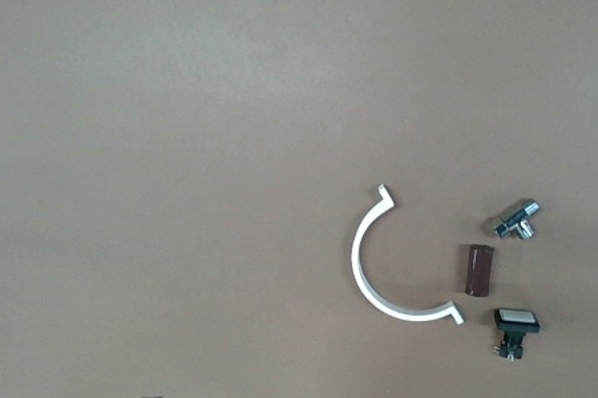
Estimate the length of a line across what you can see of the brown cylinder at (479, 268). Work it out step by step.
Actual span ≈ 6.4 cm
Opposite edges: (477, 296), (482, 245)
Apparent span = √((482 − 477)² + (296 − 245)²) = 51 px
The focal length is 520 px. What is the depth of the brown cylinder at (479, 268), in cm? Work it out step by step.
Depth = focal length × actual span ÷ apparent span = 520 × 6.4 ÷ 51 = 65.3 cm
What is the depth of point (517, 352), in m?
0.65
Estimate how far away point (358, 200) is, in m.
0.65
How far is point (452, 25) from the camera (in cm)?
59.8
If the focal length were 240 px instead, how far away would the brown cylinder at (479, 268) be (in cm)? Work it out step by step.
Depth = focal length × actual span ÷ apparent span = 240 × 6.4 ÷ 51 = 30.1 cm
